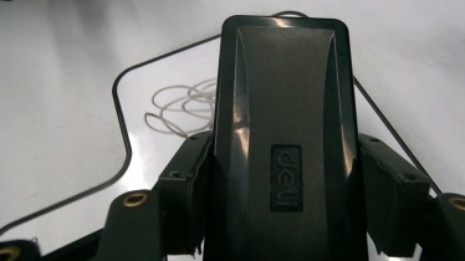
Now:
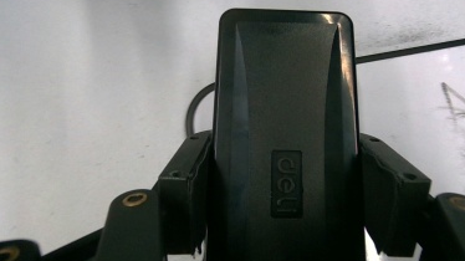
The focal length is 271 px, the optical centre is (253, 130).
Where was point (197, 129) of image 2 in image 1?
[119, 95]
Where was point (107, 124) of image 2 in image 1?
[68, 106]
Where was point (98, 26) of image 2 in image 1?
[61, 59]
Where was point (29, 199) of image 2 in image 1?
[23, 155]
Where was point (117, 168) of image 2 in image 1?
[75, 127]
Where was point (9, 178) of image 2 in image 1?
[11, 147]
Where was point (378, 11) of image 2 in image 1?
[225, 13]
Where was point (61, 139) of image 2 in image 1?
[42, 120]
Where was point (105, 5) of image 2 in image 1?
[65, 48]
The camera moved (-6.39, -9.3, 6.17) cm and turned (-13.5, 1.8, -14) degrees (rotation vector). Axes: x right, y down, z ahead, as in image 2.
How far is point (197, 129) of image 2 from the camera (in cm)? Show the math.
In image 1: (119, 95)
Lens distortion: small
Corrected for the turn = (119, 95) rotated by (13.5, -1.8, 14) degrees = (119, -10)
Parallax in y = -10 - 129 = -139 px
Pixels from centre = -10 - 130 = -140 px
Depth = (focal length * move down - pixels from centre * move ahead) / parallax = (271 * (-9.3) - (-140) * 6.17) / (-139) = (-2520.3 - (-863.8)) / (-139) = -1656.5 / (-139) = 11.9 cm
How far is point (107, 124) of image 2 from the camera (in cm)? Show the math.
In image 1: (68, 106)
Lens distortion: small
Corrected for the turn = (68, 106) rotated by (13.5, -1.8, 14) degrees = (62, -13)
Parallax in y = -13 - 124 = -137 px
Pixels from centre = -13 - 130 = -143 px
Depth = (focal length * move down - pixels from centre * move ahead) / parallax = (271 * (-9.3) - (-143) * 6.17) / (-137) = (-2520.3 - (-882.31)) / (-137) = -1637.99 / (-137) = 12.0 cm
